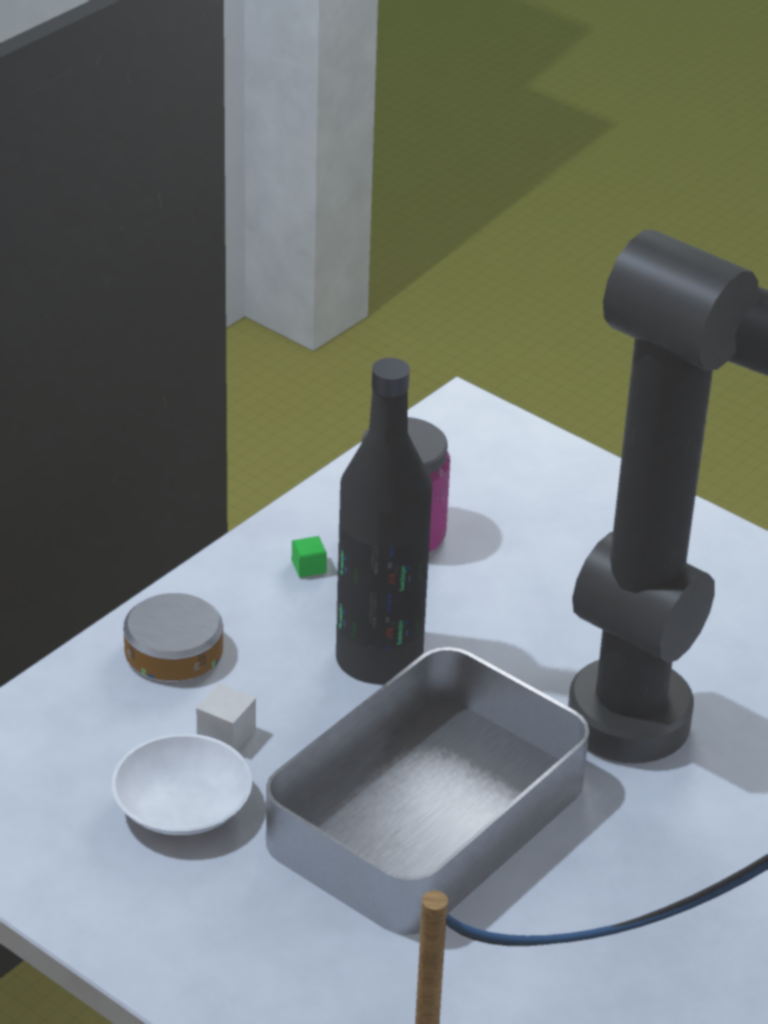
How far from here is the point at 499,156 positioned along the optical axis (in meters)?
4.51

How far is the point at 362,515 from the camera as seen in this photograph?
6.956 ft

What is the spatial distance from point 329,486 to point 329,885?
52.1 cm

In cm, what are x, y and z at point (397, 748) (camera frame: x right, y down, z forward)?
(1.1, 19.5, 216.0)

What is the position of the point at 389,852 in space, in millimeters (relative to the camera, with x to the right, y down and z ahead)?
(4, 269, 2065)

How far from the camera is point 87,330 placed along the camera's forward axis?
2625 mm

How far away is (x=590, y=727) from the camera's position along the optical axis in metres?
2.15

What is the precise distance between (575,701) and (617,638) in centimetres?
8.4

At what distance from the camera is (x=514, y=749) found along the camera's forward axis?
2163 mm

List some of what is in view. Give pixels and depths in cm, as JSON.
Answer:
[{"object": "block", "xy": [227, 716], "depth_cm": 213.6}, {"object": "bottle", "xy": [383, 539], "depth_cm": 212.9}]

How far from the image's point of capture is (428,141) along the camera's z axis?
4.55m

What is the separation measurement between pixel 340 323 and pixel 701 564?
1.75m

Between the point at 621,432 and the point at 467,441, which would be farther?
the point at 621,432

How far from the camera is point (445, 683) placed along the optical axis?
2.20 m

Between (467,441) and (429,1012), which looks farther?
(467,441)

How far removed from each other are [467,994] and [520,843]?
0.16 m

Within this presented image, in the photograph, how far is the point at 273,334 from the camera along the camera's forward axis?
4061 mm

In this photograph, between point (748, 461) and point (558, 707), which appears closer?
point (558, 707)
